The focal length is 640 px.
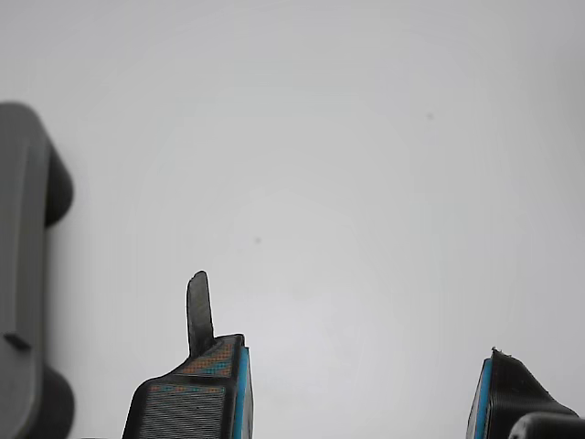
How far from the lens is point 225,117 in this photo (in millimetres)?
351

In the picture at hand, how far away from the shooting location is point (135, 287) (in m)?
0.306

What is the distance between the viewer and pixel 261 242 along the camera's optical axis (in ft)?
1.039

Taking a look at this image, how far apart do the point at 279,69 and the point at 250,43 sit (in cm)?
2.9

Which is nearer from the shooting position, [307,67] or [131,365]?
[131,365]

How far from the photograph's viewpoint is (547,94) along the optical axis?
363 millimetres

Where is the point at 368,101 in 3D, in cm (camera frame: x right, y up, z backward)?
(3.8, 7.6, -35.6)

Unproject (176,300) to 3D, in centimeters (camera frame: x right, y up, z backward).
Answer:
(-6.2, -3.2, -30.3)

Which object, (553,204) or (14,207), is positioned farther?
(553,204)

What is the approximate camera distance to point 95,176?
334 millimetres

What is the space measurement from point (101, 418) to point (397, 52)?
0.893 ft

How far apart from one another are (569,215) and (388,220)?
105 mm

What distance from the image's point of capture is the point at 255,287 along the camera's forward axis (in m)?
0.306

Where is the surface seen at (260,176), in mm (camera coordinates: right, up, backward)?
(-23, 31, -334)

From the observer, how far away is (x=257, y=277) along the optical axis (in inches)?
12.15

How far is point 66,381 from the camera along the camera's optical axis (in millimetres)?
282

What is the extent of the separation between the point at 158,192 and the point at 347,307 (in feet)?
0.384

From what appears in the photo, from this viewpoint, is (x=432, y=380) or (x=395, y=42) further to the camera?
(x=395, y=42)

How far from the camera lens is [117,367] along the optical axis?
28.7cm

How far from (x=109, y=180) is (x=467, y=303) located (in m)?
0.201

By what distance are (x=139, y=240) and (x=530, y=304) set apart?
0.204 m
